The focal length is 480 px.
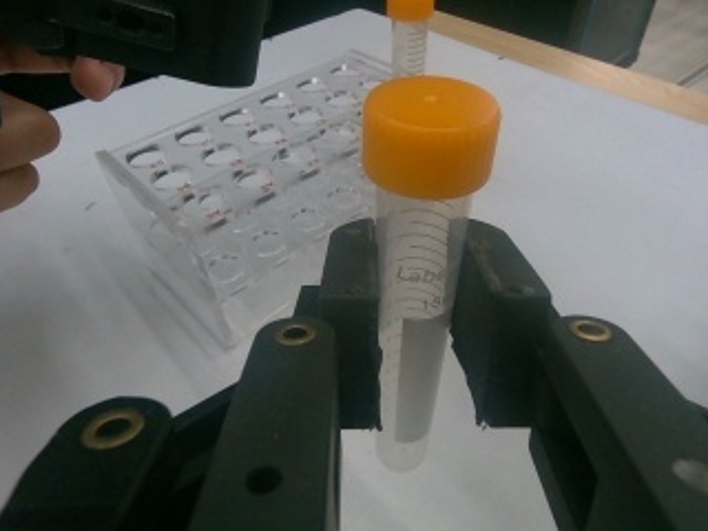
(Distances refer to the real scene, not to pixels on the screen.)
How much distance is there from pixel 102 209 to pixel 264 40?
27.4cm

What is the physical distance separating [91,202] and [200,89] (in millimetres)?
158

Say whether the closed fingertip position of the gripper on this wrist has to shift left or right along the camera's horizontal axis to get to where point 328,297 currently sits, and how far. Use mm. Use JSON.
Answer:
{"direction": "left", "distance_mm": 19}

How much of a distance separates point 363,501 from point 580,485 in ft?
0.423

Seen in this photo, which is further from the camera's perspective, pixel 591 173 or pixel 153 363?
pixel 591 173

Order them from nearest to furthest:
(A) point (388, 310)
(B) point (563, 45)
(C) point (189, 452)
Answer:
(C) point (189, 452) → (A) point (388, 310) → (B) point (563, 45)

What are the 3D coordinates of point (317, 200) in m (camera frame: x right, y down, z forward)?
(-0.017, -0.031, 0.227)

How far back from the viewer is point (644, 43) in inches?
82.60

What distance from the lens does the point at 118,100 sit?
1.367 feet

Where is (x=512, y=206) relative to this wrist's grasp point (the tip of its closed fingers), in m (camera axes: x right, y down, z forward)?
(0.082, -0.042, 0.178)

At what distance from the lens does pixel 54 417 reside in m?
0.211

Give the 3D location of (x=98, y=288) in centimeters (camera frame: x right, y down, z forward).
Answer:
(-13.5, 1.2, 26.3)

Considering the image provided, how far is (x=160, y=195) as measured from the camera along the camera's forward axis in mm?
201

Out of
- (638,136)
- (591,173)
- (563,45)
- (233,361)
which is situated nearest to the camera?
(233,361)

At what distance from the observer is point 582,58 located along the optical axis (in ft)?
1.558

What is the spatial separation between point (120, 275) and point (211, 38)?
192mm

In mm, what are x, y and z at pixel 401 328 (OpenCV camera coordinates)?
(9, 12, 88)

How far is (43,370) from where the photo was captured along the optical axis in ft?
0.748

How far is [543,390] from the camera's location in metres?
0.075

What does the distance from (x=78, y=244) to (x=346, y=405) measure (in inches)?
10.49

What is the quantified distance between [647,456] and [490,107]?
0.148 feet

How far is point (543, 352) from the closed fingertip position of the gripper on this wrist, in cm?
4.1

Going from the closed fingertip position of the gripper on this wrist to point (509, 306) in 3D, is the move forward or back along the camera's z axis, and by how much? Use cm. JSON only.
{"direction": "back", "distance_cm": 3.9}

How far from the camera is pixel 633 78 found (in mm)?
438

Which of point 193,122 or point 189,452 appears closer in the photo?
point 189,452

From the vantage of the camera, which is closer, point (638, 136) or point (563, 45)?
point (638, 136)

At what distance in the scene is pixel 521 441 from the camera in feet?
0.617
